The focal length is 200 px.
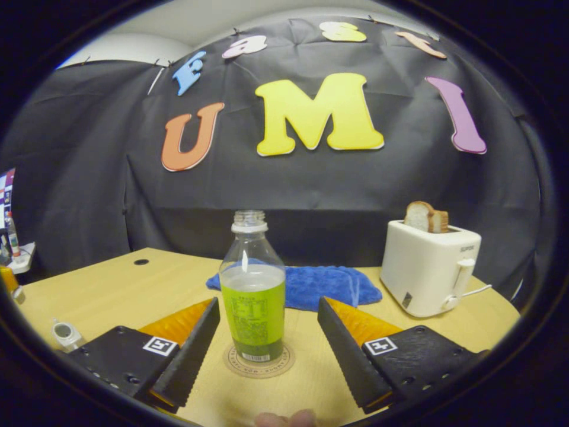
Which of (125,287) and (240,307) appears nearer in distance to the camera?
(240,307)

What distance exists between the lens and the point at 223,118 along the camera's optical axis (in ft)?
1.714

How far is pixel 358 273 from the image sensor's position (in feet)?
1.230

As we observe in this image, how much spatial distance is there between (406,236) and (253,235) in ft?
0.846

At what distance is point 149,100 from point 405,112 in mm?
1213

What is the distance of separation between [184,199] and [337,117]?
1.758 ft

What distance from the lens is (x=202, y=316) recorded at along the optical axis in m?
0.099

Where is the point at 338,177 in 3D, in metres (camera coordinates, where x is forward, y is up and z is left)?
(0.415, 0.093, -0.124)

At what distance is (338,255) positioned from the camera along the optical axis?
17.23 inches

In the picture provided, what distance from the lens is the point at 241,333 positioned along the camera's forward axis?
0.450ft

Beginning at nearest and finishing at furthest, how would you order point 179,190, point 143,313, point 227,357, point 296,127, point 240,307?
point 240,307, point 227,357, point 143,313, point 296,127, point 179,190

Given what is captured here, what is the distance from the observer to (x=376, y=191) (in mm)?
385

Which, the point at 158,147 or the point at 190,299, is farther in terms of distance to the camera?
the point at 158,147

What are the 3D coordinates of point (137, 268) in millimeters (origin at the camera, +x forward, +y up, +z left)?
(399, -176, 416)

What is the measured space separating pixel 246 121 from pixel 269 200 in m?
0.281

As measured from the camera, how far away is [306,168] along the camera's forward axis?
440 millimetres

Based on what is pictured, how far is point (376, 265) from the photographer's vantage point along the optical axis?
1.370 feet

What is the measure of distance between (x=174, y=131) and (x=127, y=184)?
42.1 cm

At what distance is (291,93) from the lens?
1.457ft

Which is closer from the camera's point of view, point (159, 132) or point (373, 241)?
point (373, 241)

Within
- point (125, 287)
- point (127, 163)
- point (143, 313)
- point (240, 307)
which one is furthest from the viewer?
point (127, 163)

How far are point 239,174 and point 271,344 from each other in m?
0.457

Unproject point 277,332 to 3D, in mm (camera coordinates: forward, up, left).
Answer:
(146, -126, 4)
